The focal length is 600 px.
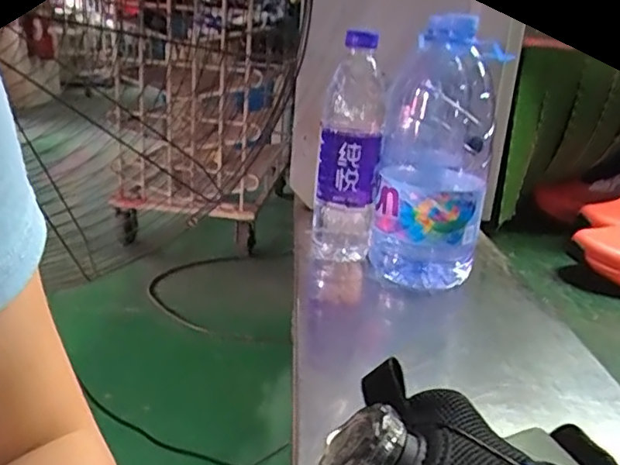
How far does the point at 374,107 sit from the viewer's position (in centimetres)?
55.9

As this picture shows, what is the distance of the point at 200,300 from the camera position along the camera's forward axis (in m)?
2.06

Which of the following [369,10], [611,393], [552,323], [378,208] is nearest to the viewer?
[611,393]

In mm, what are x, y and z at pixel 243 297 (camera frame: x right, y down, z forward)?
(-222, 217, 2020)

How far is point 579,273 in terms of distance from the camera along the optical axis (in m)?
0.71

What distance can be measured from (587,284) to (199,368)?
1350 mm

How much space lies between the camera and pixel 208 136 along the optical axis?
89.76 inches

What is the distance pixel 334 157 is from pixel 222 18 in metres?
1.64

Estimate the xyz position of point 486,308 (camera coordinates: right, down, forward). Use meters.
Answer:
(0.163, 0.071, 0.557)

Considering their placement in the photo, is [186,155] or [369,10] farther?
[186,155]

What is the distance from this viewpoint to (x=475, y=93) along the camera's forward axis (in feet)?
1.81

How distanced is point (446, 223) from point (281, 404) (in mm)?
1183

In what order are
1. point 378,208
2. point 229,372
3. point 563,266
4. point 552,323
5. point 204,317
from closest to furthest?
point 552,323 < point 378,208 < point 563,266 < point 229,372 < point 204,317

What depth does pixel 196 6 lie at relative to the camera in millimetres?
2128

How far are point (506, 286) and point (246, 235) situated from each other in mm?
1777

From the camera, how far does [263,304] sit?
1.94 m

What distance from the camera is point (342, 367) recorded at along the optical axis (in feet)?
2.22

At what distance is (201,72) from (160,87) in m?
0.18

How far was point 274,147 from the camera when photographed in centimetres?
282.0

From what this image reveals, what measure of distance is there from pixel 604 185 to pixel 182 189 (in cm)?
175.6

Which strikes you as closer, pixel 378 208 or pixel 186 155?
pixel 378 208

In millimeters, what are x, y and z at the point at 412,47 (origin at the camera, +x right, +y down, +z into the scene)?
(104, -187, 609)

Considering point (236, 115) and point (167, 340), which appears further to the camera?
point (236, 115)
